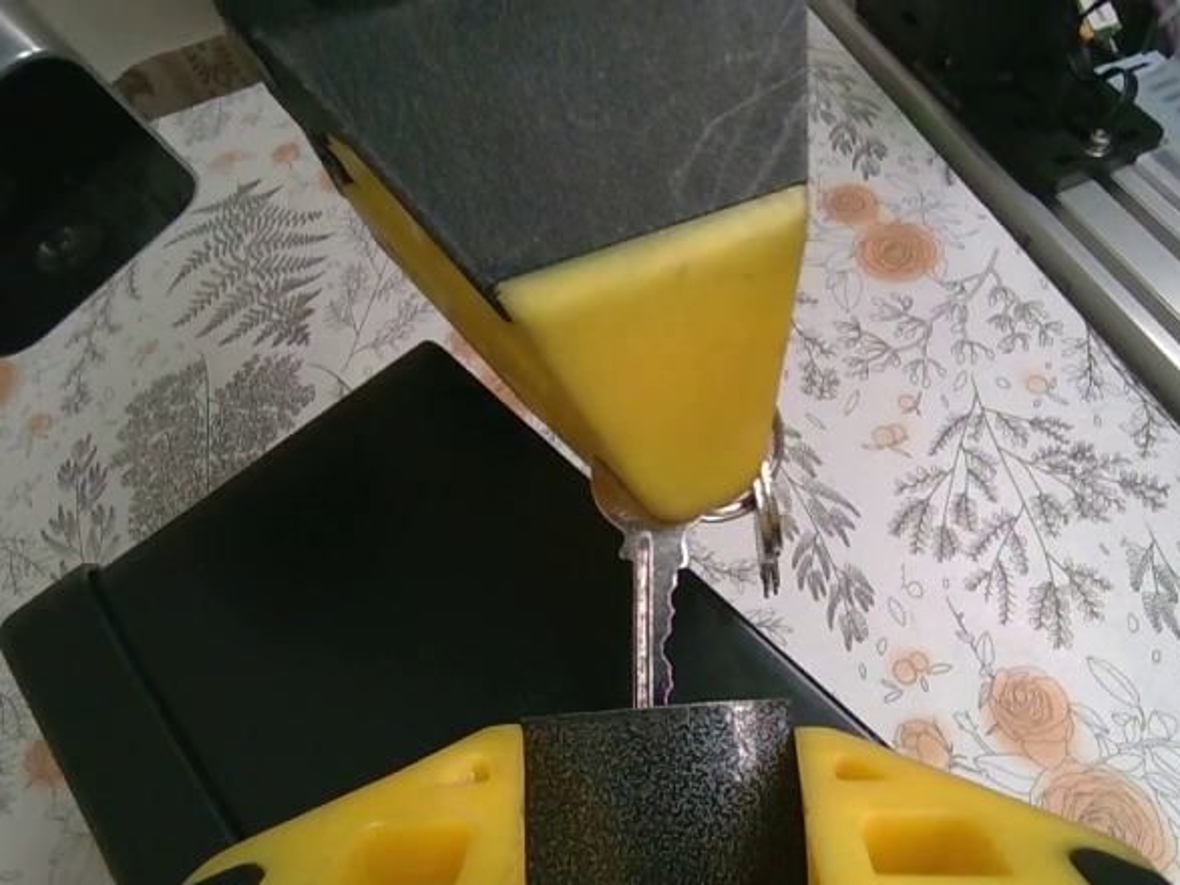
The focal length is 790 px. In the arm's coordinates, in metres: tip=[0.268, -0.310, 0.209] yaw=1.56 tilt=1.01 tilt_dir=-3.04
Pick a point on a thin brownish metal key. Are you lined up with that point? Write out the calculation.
Thin brownish metal key: at (644, 626)
Where the gripper would land if lowered vertically: (665, 770)
Error right in the image ~ -0.001 m
Error up in the image ~ 0.016 m
Image right, in the arm's axes = (cos(yaw), sin(yaw)) = (cos(1.56), sin(1.56)) = (0.011, 1.000)
Image up, in the arm's axes = (-sin(yaw), cos(yaw)) = (-1.000, 0.011)
Move = error right * image right + error up * image up = -0.001 * (0.011, 1.000) + 0.016 * (-1.000, 0.011) = (-0.016, -0.001) m
New position = tip + move = (0.268, -0.310) + (-0.016, -0.001) = (0.252, -0.311) m
Distance to move = sqrt((-0.016)**2 + (-0.001)**2) = 0.016 m
Lined up (within 0.02 m)? 0.016 < 0.02, so yes
